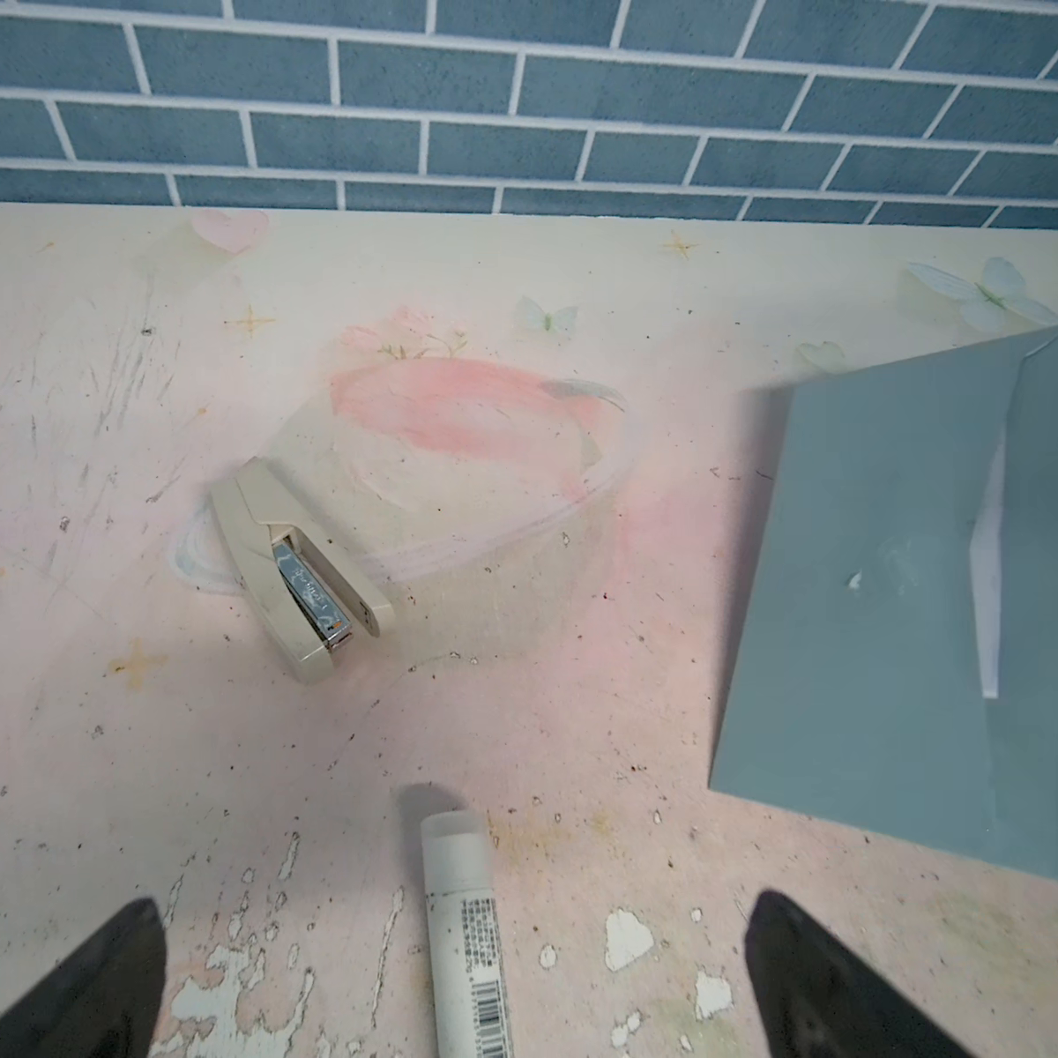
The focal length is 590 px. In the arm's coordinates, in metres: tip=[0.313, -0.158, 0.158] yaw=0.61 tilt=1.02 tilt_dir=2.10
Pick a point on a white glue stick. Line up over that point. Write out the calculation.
White glue stick: pixel (470, 994)
Spot straight below the gripper: (392, 948)
Offset right in the picture: about 0.026 m
Offset up in the picture: about -0.013 m
Picture right, in the arm's axes = (cos(yaw), sin(yaw)) = (cos(0.61), sin(0.61)) = (0.820, 0.573)
Picture up, in the arm's axes = (-sin(yaw), cos(yaw)) = (-0.573, 0.820)
Move = offset right * picture right + offset up * picture up = 0.026 * (0.820, 0.573) + (-0.013) * (-0.573, 0.820) = (0.029, 0.004) m
Target = tip + move = (0.313, -0.158) + (0.029, 0.004) = (0.342, -0.154) m
Length of the move = sqrt(0.029^2 + 0.004^2) = 0.029 m
Already lined up (within 0.02 m)? 0.029 >= 0.02, so no
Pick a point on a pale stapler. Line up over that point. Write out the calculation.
Pale stapler: pixel (306, 582)
Spot straight below the gripper: (392, 948)
Offset right in the picture: about -0.045 m
Offset up in the picture: about 0.131 m
Picture right, in the arm's axes = (cos(yaw), sin(yaw)) = (cos(0.61), sin(0.61)) = (0.820, 0.573)
Picture up, in the arm's axes = (-sin(yaw), cos(yaw)) = (-0.573, 0.820)
Move = offset right * picture right + offset up * picture up = -0.045 * (0.820, 0.573) + 0.131 * (-0.573, 0.820) = (-0.112, 0.082) m
Target = tip + move = (0.313, -0.158) + (-0.112, 0.082) = (0.201, -0.076) m
Length of the move = sqrt((-0.112)^2 + 0.082^2) = 0.139 m
Already lined up (within 0.02 m)? 0.139 >= 0.02, so no
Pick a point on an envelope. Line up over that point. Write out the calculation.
Envelope: pixel (1023, 651)
Spot straight below the gripper: (392, 948)
Offset right in the picture: about 0.246 m
Offset up in the picture: about 0.093 m
Picture right, in the arm's axes = (cos(yaw), sin(yaw)) = (cos(0.61), sin(0.61)) = (0.820, 0.573)
Picture up, in the arm's axes = (-sin(yaw), cos(yaw)) = (-0.573, 0.820)
Move = offset right * picture right + offset up * picture up = 0.246 * (0.820, 0.573) + 0.093 * (-0.573, 0.820) = (0.148, 0.217) m
Target = tip + move = (0.313, -0.158) + (0.148, 0.217) = (0.461, 0.059) m
Length of the move = sqrt(0.148^2 + 0.217^2) = 0.263 m
Already lined up (within 0.02 m)? 0.263 >= 0.02, so no
